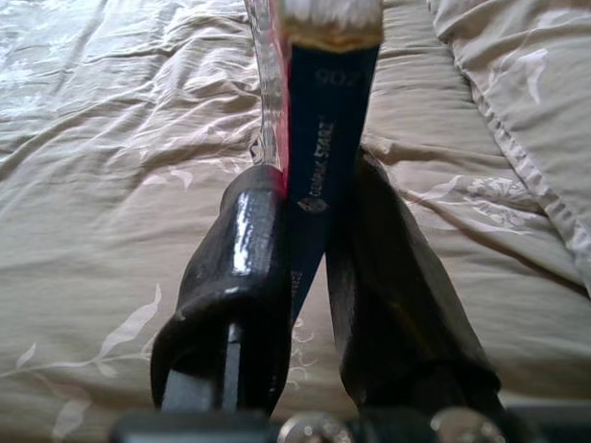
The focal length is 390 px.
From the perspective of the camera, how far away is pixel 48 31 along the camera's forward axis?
678 mm

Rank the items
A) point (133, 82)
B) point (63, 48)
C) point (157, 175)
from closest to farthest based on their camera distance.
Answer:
1. point (157, 175)
2. point (133, 82)
3. point (63, 48)

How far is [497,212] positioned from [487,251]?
43mm

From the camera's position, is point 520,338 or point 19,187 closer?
point 520,338

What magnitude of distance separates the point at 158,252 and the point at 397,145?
0.265 m

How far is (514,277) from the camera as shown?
29.8 centimetres

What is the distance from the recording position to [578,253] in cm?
27.5

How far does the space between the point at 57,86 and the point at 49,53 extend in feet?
0.390

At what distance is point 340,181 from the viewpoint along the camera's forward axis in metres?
0.067

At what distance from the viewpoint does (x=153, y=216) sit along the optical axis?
383 mm

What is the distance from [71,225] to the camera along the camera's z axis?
0.387m

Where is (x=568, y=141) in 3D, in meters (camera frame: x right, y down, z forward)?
(0.210, -0.062, 0.296)

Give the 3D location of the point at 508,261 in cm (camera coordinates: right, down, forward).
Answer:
(16.7, 3.1, 30.5)

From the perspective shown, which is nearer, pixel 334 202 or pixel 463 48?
pixel 334 202

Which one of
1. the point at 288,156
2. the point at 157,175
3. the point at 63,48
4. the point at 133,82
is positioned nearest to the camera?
the point at 288,156

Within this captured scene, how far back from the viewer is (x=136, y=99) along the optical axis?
517mm

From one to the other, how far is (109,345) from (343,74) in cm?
31.3

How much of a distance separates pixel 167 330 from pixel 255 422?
0.026m

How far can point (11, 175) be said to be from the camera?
444 mm

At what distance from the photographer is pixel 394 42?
540 mm

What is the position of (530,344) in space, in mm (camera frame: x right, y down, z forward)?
(164, 86, 271)

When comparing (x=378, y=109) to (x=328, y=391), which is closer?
(x=328, y=391)

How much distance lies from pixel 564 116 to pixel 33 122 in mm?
606
